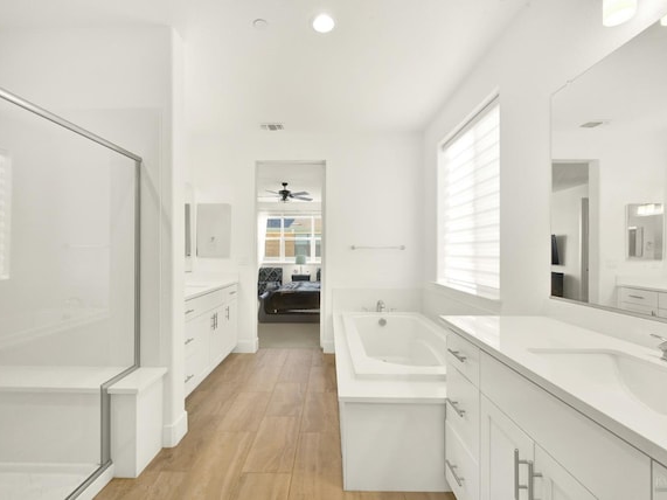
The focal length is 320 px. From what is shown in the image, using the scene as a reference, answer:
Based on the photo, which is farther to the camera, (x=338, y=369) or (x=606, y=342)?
(x=338, y=369)

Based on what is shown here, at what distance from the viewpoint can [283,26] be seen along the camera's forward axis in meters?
1.88

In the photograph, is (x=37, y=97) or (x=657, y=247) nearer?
(x=657, y=247)

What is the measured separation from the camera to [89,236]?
5.29 ft

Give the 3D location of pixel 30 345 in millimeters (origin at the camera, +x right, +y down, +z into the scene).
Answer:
(-1308, 411, 1334)

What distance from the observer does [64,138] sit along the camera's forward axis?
58.2 inches

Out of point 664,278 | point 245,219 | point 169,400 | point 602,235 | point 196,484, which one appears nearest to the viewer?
point 664,278

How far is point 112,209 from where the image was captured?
173 centimetres

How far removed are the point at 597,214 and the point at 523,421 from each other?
2.94 feet

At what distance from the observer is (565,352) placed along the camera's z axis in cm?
107

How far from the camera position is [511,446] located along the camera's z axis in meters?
0.98

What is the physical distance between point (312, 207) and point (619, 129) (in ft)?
22.2

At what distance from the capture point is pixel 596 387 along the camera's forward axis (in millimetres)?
754

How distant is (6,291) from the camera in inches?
48.7

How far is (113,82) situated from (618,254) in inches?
104

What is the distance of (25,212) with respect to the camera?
4.34ft

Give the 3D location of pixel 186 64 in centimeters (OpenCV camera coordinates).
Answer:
(-106, -133, 226)

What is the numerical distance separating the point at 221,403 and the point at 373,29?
275 cm

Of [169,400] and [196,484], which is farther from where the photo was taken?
[169,400]

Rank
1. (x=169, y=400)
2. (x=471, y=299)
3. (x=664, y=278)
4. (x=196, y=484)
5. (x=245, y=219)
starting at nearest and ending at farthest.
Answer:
(x=664, y=278)
(x=196, y=484)
(x=169, y=400)
(x=471, y=299)
(x=245, y=219)

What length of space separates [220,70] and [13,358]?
2115 mm

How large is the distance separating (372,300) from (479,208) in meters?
1.59

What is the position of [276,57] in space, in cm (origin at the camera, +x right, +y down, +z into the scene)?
(-40, -132, 219)
